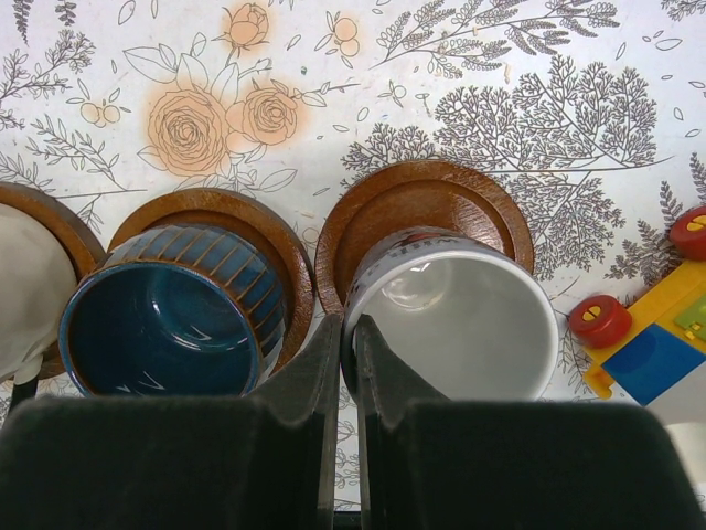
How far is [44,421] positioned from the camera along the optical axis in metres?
0.033

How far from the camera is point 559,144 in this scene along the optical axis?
0.209 meters

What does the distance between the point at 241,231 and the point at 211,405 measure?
0.181m

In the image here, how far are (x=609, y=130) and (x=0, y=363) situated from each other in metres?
0.291

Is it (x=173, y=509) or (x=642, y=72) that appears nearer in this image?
(x=173, y=509)

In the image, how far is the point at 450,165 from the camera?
8.07 inches

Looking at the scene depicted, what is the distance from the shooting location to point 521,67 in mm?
199

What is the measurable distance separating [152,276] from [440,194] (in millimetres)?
144

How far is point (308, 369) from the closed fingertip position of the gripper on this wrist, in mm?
54

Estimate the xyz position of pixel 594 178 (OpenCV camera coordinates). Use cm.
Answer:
(11.9, -4.5, 21.3)

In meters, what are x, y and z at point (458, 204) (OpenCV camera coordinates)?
(0.051, -0.031, 0.210)

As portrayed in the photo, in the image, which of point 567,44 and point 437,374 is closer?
point 437,374

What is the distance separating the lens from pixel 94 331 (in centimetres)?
17.8

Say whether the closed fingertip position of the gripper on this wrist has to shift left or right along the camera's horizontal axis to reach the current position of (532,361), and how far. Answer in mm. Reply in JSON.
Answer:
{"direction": "right", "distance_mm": 63}

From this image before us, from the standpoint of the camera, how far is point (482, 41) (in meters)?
0.196

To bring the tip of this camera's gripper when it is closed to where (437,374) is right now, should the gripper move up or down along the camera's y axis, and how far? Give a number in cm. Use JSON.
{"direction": "down", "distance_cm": 2.3}

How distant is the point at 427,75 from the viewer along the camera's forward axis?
0.201m

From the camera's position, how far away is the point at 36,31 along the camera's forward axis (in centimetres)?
19.9

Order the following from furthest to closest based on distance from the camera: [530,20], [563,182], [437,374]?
[563,182] → [530,20] → [437,374]

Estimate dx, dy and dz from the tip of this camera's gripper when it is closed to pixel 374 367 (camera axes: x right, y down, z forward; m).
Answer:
(0.006, 0.002, -0.053)

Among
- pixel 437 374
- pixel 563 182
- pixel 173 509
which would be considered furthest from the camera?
pixel 563 182

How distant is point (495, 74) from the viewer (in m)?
0.200

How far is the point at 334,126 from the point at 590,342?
16.7 centimetres

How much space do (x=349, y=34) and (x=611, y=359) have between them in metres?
0.198

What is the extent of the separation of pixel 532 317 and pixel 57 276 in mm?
211

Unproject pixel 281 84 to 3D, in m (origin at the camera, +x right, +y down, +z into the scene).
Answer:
(-0.034, -0.087, 0.204)
